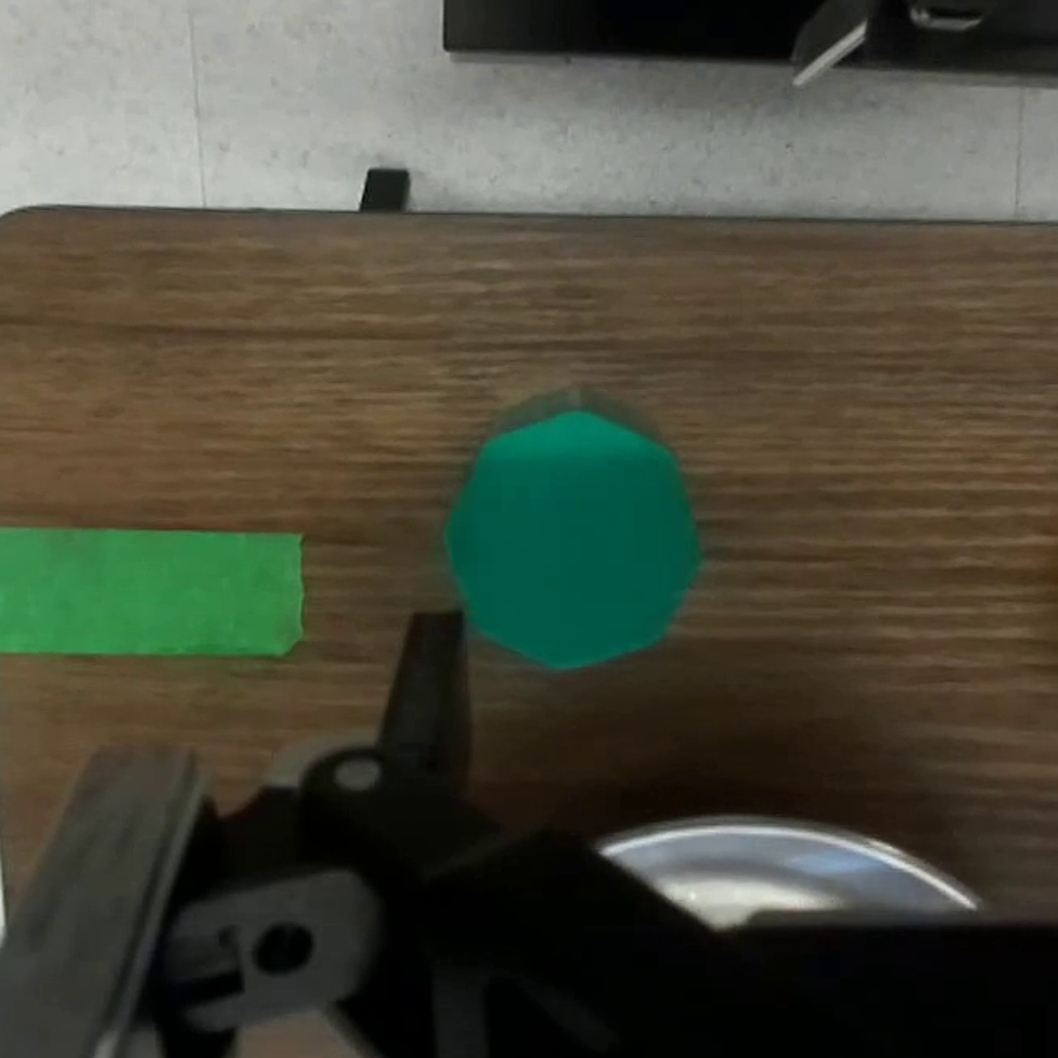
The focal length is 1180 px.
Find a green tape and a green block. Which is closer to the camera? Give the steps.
Green tape: at (138, 590), depth ≈ 22.4 cm
Green block: at (575, 540), depth ≈ 17.2 cm
Compare the depths: 17.2 < 22.4
Closer: green block
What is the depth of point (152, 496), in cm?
22.0
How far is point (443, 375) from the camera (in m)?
0.216
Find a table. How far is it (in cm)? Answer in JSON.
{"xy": [873, 314], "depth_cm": 21.4}
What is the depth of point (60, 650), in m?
0.226
